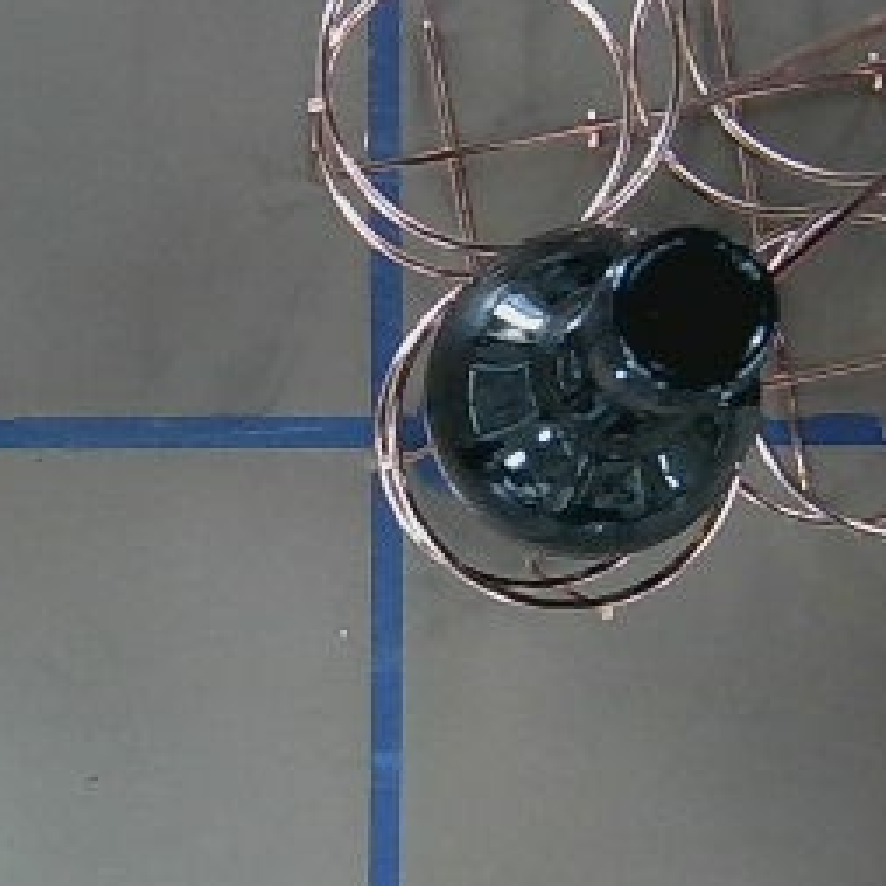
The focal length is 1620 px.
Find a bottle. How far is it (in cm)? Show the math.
Position in the image: (562, 450)
Endpoints: (592, 555), (605, 226)
Apparent span = √((605 − 592)² + (555 − 226)²) = 329 px
Real span ≈ 6.9 cm
Distance from the camera = focal length × real span / apparent span = 1620 × 6.9 / 329 = 34.0 cm
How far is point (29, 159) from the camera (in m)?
0.496
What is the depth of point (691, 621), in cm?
50.4
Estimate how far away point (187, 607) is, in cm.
50.5
